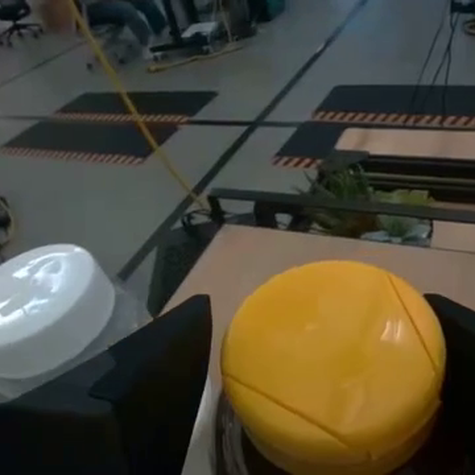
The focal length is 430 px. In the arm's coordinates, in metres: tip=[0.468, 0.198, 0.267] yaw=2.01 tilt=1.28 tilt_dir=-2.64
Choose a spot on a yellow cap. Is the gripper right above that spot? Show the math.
Yellow cap: at (333, 346)
Going straight down, the gripper lands at: (317, 315)
Offset right in the picture ≈ 0.004 m
Offset up in the picture ≈ -0.023 m
Picture right, in the arm's axes = (cos(yaw), sin(yaw)) = (cos(2.01), sin(2.01)) = (-0.425, 0.905)
Picture up, in the arm's axes = (-sin(yaw), cos(yaw)) = (-0.905, -0.425)
Move = offset right × picture right + offset up × picture up = 0.004 × (-0.425, 0.905) + (-0.023) × (-0.905, -0.425) = (0.019, 0.013) m
Goal = tip + move = (0.468, 0.198) + (0.019, 0.013) = (0.487, 0.211) m
Distance to move = √(0.019² + 0.013²) = 0.023 m
Lined up (within 0.02 m)? 0.023 ≥ 0.02, so no
